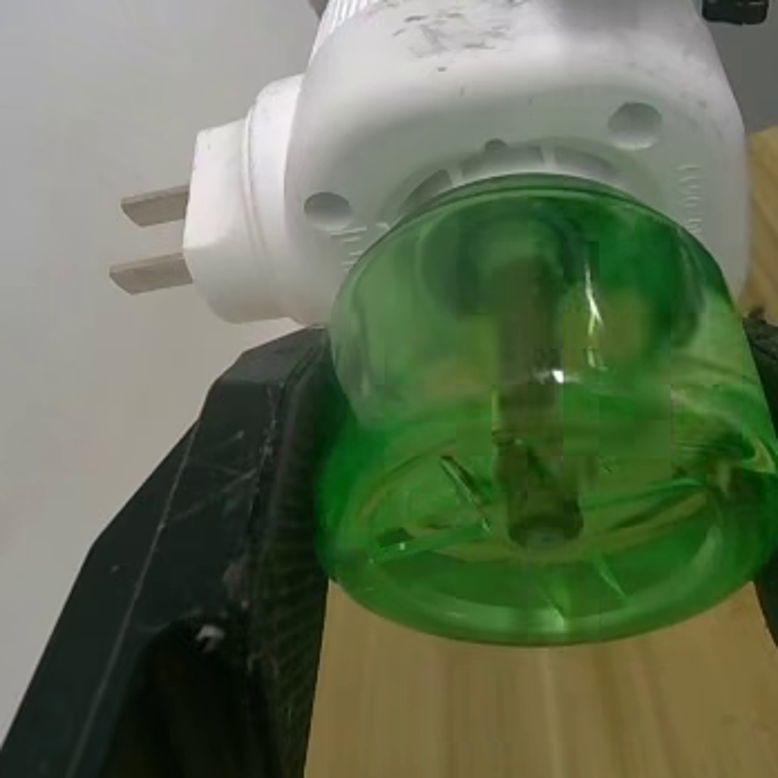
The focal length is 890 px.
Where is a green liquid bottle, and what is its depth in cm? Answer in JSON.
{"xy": [553, 472], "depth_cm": 7.4}
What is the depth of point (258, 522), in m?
0.06
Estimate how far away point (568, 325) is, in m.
0.07
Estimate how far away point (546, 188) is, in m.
0.08
